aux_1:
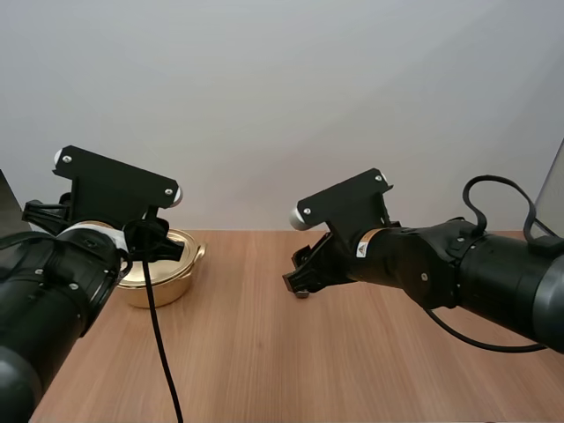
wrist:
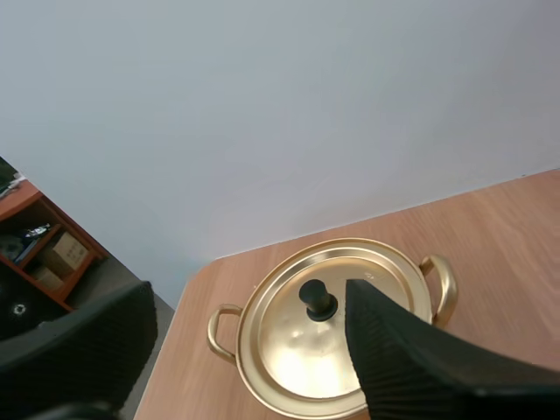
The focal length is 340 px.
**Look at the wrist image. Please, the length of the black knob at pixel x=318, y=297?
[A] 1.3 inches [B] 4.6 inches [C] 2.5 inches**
[A] 1.3 inches

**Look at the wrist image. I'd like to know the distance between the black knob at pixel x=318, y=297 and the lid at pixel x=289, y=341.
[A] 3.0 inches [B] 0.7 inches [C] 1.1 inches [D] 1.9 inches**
[D] 1.9 inches

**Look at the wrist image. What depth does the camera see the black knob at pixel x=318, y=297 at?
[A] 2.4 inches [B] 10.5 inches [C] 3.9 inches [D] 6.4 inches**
[B] 10.5 inches

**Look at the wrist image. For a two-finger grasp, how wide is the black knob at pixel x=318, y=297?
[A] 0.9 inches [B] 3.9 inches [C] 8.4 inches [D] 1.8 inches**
[A] 0.9 inches

